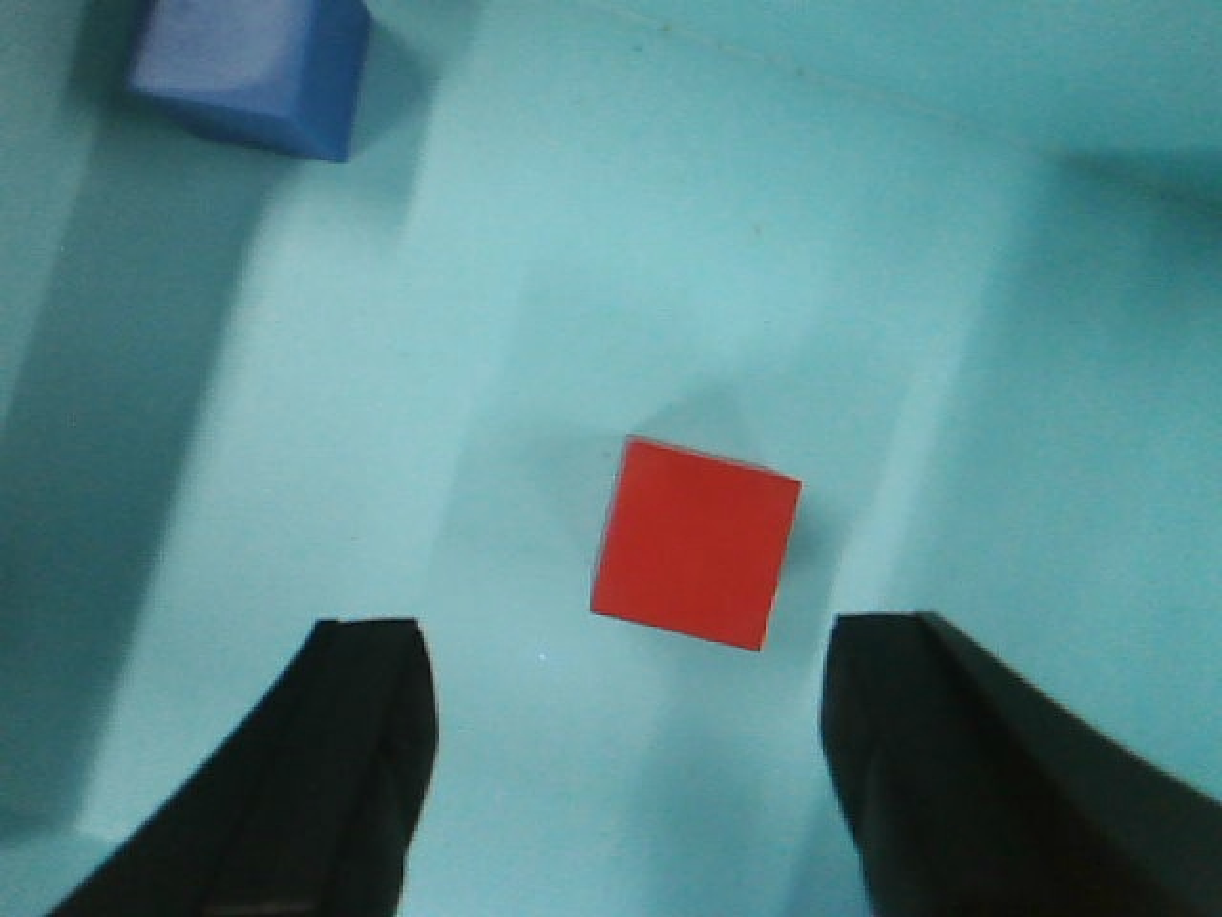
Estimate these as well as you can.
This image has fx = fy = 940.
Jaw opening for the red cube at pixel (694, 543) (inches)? Looks like 1.4 in.
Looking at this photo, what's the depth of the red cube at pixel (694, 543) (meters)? The camera is 0.182 m from the red cube at pixel (694, 543).
